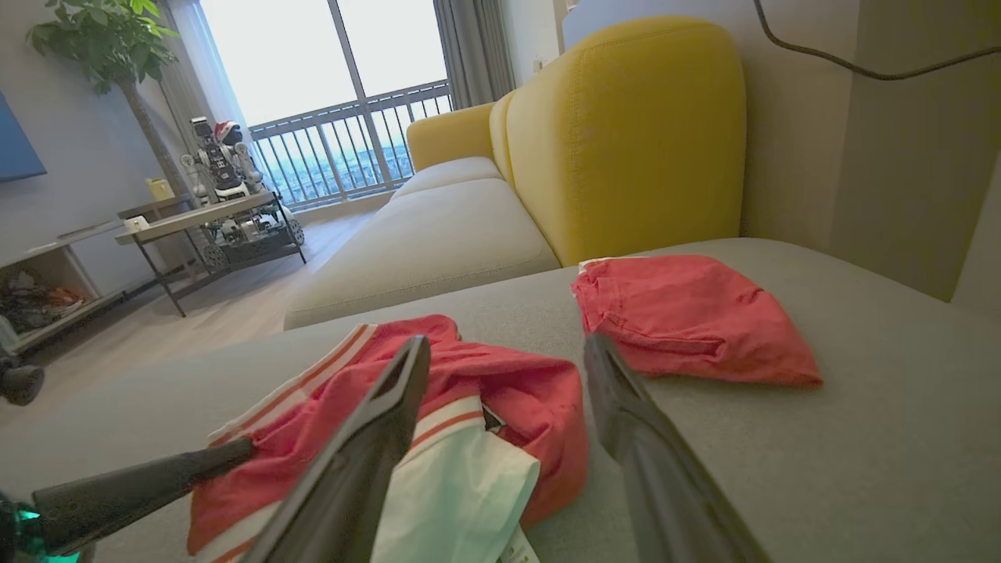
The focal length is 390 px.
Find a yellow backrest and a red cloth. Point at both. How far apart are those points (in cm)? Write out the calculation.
Yellow backrest: at (627, 118), depth ≈ 57.9 cm
Red cloth: at (697, 323), depth ≈ 28.6 cm
Difference across the image ≈ 30.6 cm
Depth difference = 57.9 - 28.6 = 29.3 cm
Total distance = √(difference across the image² + depth difference²) = √(30.6² + 29.3²) = 42.4 cm
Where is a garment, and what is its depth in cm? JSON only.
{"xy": [522, 384], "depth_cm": 24.3}
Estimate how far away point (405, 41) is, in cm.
344.4
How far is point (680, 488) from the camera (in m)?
0.062
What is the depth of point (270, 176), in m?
3.775
